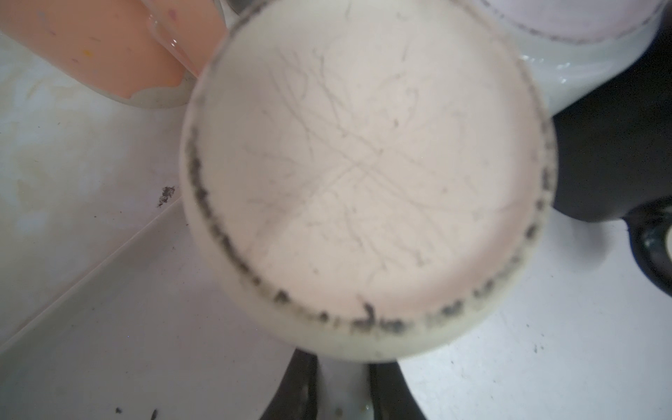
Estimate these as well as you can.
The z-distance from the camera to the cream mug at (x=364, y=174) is 4.9 centimetres.
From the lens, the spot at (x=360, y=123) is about 5.1 centimetres away.
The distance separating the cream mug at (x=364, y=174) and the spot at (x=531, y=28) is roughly 6.5 centimetres.
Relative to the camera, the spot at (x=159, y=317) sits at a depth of 12.1 centimetres.
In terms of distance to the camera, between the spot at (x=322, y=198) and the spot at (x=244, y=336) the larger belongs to the spot at (x=244, y=336).
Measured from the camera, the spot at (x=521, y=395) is 11.9 centimetres away.
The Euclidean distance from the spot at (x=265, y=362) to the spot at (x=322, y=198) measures 11.1 centimetres.
